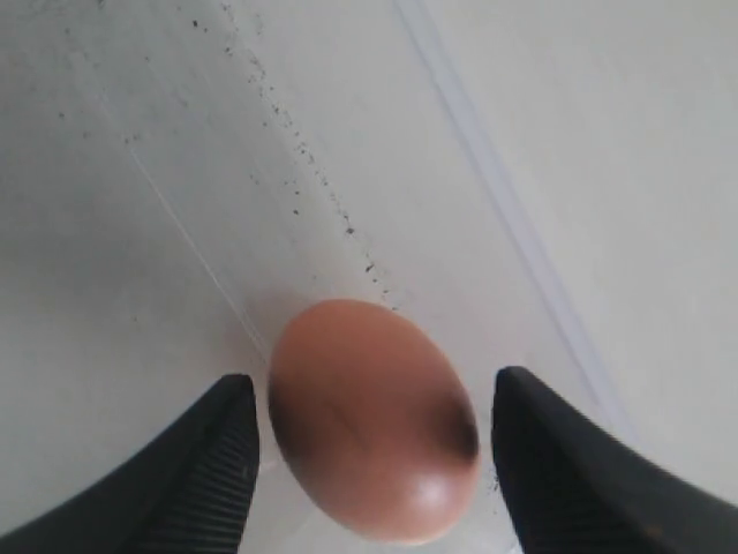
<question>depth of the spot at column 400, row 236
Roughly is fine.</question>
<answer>7 in</answer>
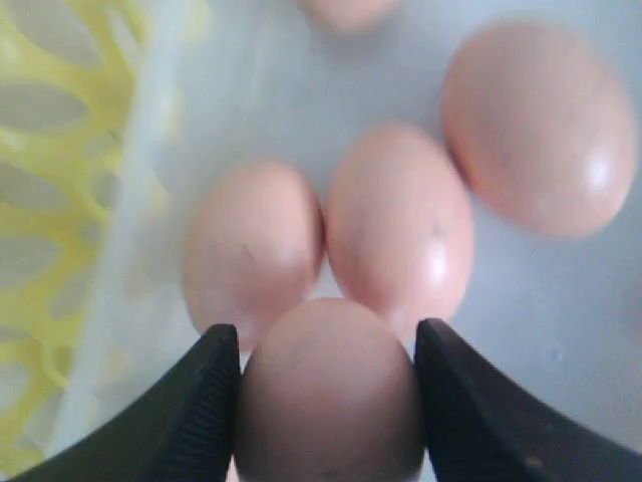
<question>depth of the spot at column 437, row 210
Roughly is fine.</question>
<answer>5 in</answer>
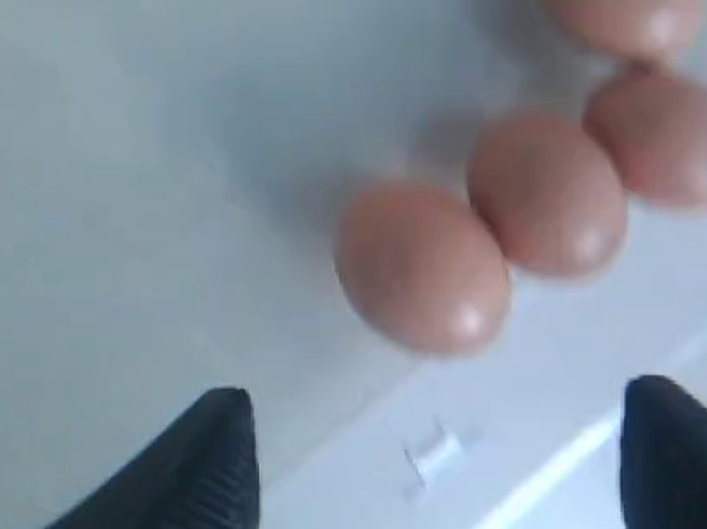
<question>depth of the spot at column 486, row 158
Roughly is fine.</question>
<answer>9 in</answer>
